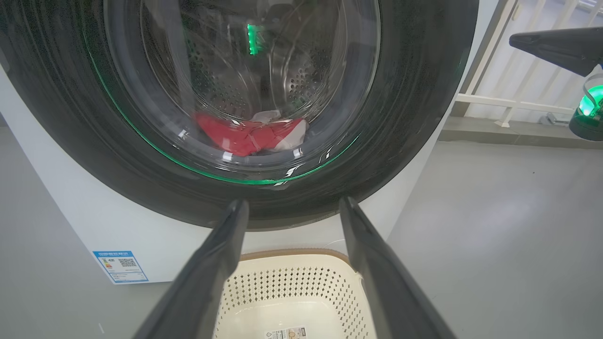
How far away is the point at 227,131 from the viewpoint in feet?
1.196

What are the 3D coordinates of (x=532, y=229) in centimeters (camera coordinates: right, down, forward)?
(85.2, 17.5, 80.8)

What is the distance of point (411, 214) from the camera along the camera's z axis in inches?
31.84

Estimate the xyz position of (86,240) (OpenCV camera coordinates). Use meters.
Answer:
(-0.373, 0.101, 0.384)

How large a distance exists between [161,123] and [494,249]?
95.1 centimetres

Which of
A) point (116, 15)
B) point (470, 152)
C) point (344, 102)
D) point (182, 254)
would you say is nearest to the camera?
point (116, 15)

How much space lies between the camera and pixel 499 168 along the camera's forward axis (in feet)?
3.811

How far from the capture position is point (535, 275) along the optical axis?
0.643m

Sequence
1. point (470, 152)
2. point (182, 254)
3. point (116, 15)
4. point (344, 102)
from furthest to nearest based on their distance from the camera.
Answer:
1. point (470, 152)
2. point (182, 254)
3. point (344, 102)
4. point (116, 15)

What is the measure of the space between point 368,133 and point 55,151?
0.417m

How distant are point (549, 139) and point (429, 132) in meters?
1.843

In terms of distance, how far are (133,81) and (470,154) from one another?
1.531 m

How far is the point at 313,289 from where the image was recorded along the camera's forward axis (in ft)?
1.672

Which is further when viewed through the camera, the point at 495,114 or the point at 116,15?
the point at 495,114

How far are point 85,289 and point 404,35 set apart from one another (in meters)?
0.748

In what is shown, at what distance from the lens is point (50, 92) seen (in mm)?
221

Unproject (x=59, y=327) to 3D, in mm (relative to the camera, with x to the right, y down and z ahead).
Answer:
(-476, 286, 417)

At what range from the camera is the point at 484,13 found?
27.1 centimetres

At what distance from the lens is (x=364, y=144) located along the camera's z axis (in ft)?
1.071

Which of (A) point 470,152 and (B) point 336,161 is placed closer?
(B) point 336,161

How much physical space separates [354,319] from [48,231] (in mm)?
813

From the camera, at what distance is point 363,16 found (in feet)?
0.889

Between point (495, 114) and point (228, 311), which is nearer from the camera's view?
point (228, 311)
